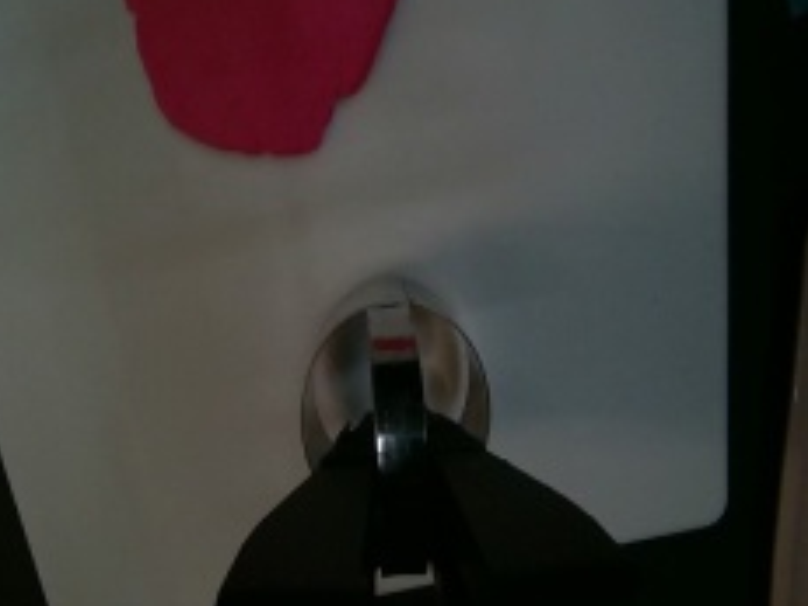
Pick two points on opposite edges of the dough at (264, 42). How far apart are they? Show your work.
Real span ≈ 8.2 cm
Edge pixels: (138, 42), (379, 42)
Apparent span = 379 - 138 = 241 px
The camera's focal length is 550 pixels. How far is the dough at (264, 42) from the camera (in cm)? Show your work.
Distance from the camera = focal length · real span / apparent span = 550 · 8.2 / 241 = 18.7 cm
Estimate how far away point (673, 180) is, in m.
0.190
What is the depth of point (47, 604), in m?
0.231
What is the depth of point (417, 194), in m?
0.194
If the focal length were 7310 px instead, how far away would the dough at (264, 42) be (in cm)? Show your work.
Distance from the camera = focal length · real span / apparent span = 7310 · 8.2 / 241 = 248.7 cm
